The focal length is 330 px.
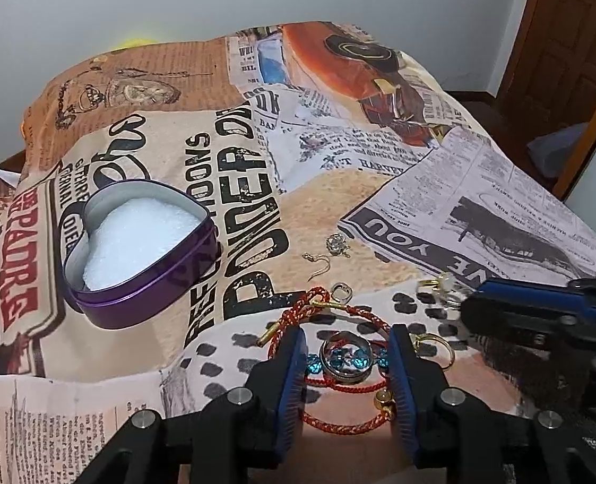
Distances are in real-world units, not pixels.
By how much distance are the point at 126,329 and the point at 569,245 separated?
36.8cm

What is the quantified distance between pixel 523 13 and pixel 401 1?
0.88 metres

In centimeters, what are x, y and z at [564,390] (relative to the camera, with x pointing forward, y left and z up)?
(9.3, -11.1, -6.4)

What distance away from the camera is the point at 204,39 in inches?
43.57

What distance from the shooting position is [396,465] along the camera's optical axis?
0.09 m

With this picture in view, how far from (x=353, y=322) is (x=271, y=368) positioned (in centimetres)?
5.8

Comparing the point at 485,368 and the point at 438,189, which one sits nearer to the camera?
the point at 485,368

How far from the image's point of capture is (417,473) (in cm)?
8.5

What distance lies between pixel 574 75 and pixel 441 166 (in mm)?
1766

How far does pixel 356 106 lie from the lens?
1.538 ft

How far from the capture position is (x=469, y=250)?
0.18 m

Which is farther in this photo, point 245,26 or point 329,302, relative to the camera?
point 245,26

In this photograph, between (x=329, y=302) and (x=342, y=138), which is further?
(x=342, y=138)

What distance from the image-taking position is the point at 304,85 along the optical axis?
550 mm

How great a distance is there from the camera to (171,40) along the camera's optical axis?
1.05 meters

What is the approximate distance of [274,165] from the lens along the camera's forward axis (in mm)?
281

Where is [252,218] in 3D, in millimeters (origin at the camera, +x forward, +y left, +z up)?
(238, 33, 17)

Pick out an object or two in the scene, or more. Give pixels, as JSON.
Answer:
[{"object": "blue-stone ring", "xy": [347, 361]}]
